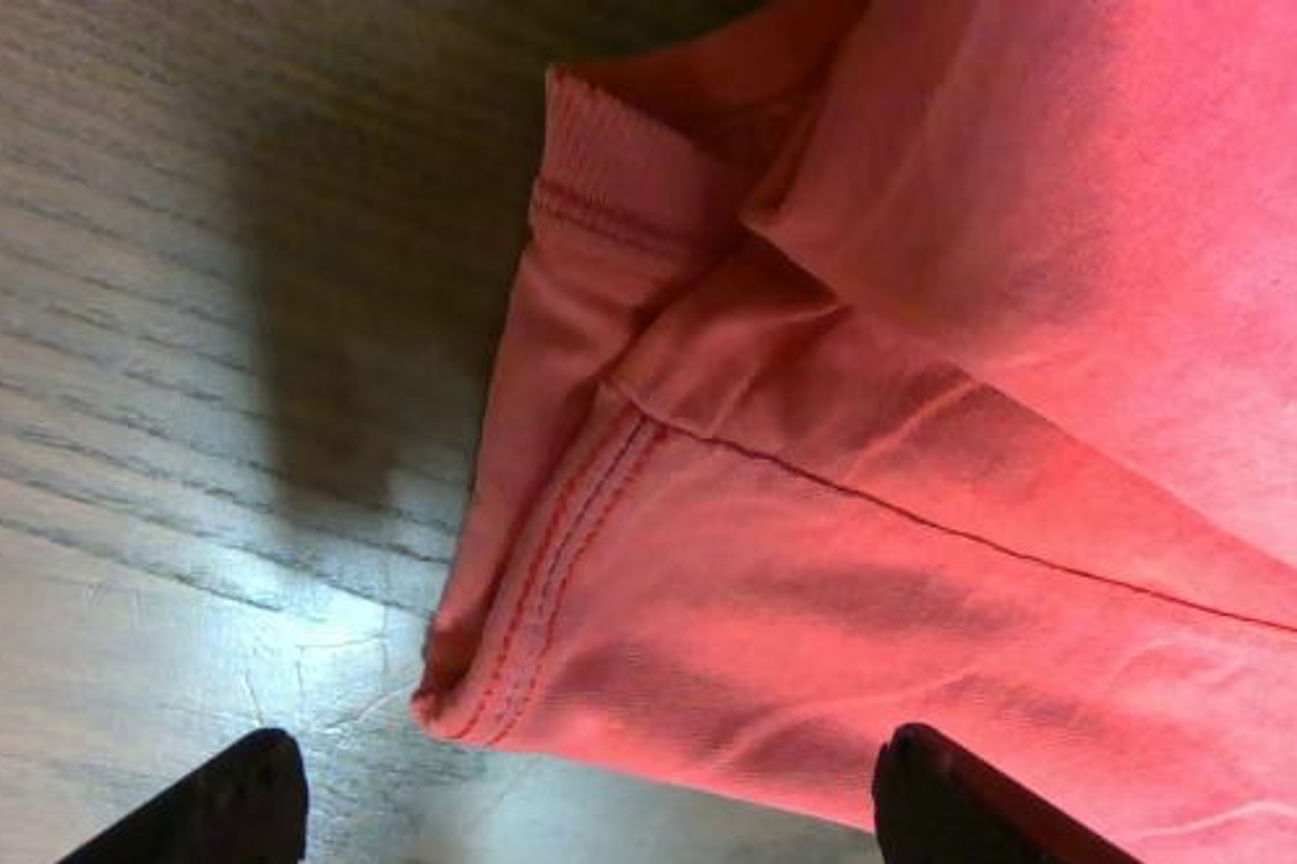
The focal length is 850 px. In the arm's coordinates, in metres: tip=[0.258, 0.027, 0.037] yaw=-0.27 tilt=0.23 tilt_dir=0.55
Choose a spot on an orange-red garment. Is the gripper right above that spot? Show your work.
Orange-red garment: pixel (948, 460)
Where the gripper would land: (545, 612)
Error right in the image ≈ 0.064 m
Error up in the image ≈ 0.023 m
Image right, in the arm's axes = (cos(yaw), sin(yaw)) = (cos(-0.27), sin(-0.27)) = (0.964, -0.267)
Image up, in the arm's axes = (-sin(yaw), cos(yaw)) = (0.267, 0.964)
Move = error right * image right + error up * image up = 0.064 * (0.964, -0.267) + 0.023 * (0.267, 0.964) = (0.068, 0.005) m
New position = tip + move = (0.258, 0.027) + (0.068, 0.005) = (0.326, 0.032) m
Distance to move = sqrt(0.068^2 + 0.005^2) = 0.068 m
Lined up (within 0.02 m)? 0.068 >= 0.02, so no
